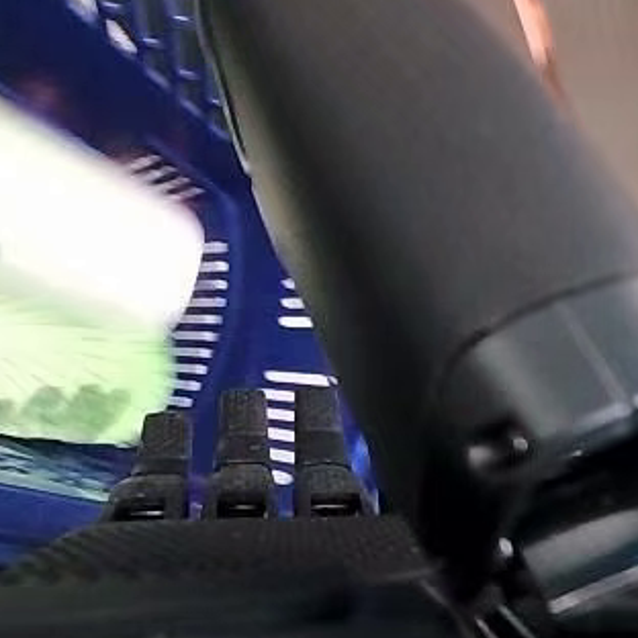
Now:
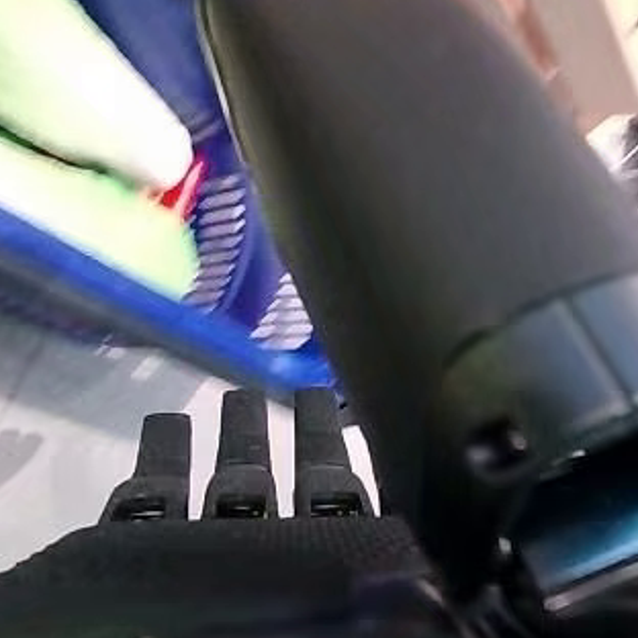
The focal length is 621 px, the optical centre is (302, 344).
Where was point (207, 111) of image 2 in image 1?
[187, 180]
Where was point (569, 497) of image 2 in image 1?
on the gripper
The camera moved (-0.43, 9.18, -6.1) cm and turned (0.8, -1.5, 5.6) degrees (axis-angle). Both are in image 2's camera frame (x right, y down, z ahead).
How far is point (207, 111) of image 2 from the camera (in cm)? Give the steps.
Same point in image 1: (187, 180)
Lens distortion: small
Corrected for the turn = (187, 180) rotated by (-0.8, 1.5, -5.6) degrees = (189, 201)
Parallax in y = 201 - 111 = 90 px
Pixels from centre = 201 - 344 = -143 px
Depth = (focal length * move down - pixels from centre * move ahead) / parallax = (621 * 9.18 - (-143) * (-6.1)) / 90 = (5700.78 - 872.3) / 90 = 4828.48 / 90 = 53.6 cm
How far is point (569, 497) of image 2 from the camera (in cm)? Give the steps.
Same point in image 1: it moves with the camera, so can't triangulate
Estimated depth ~ 6.2 cm
